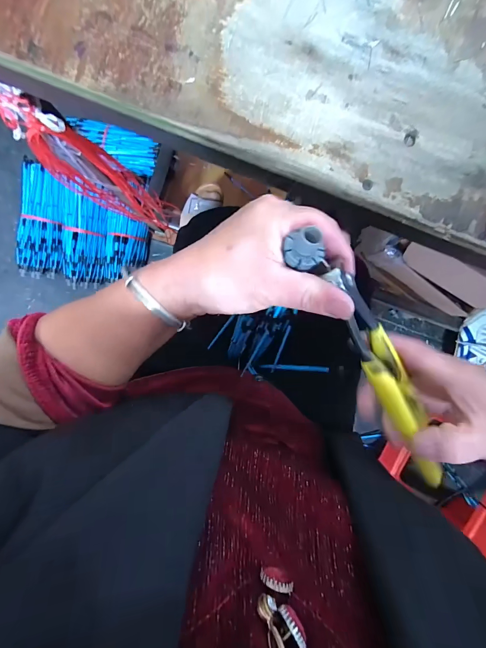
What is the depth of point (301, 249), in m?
0.18
